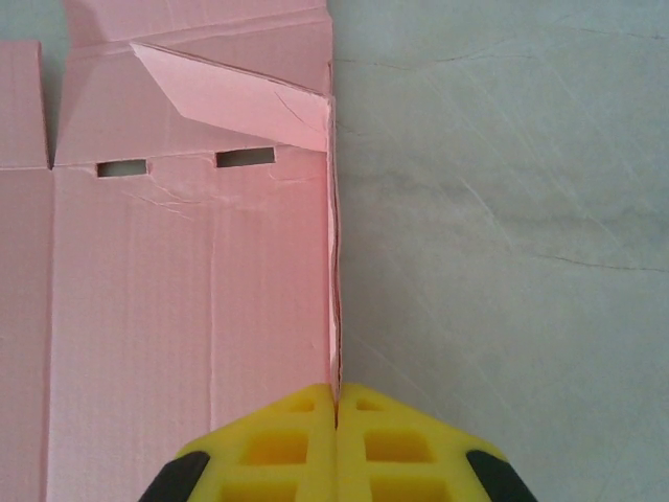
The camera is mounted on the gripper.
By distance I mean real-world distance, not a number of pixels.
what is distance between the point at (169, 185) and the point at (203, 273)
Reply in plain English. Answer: The actual distance between the point at (169, 185) and the point at (203, 273) is close to 31 mm.
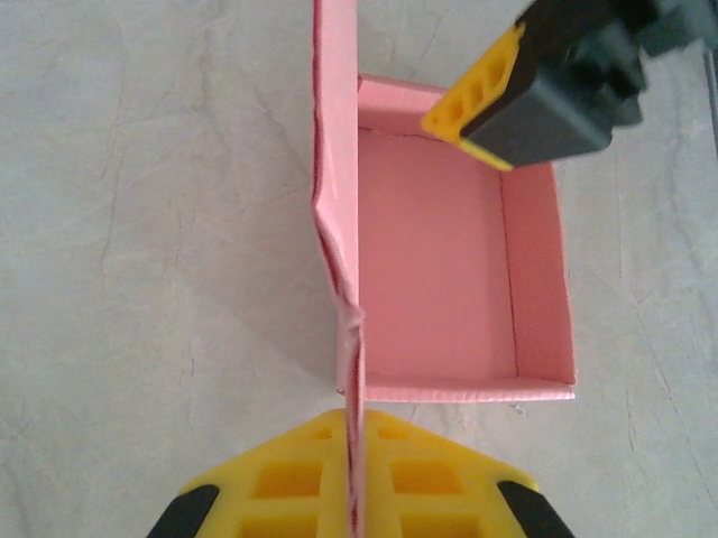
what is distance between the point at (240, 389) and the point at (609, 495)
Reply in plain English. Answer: The actual distance between the point at (240, 389) and the point at (609, 495) is close to 201 mm.
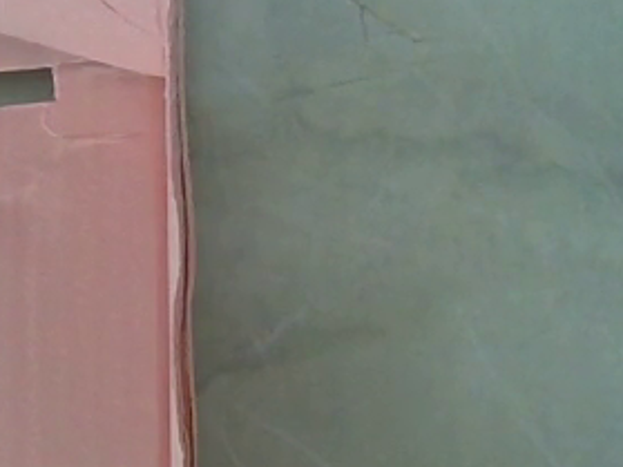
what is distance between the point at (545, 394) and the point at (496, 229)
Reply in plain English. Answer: The actual distance between the point at (545, 394) and the point at (496, 229) is close to 24 mm.
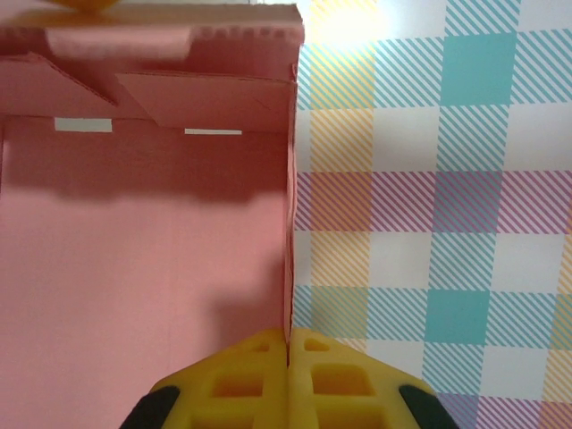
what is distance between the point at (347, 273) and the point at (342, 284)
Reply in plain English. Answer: The actual distance between the point at (347, 273) and the point at (342, 284) is close to 19 mm.
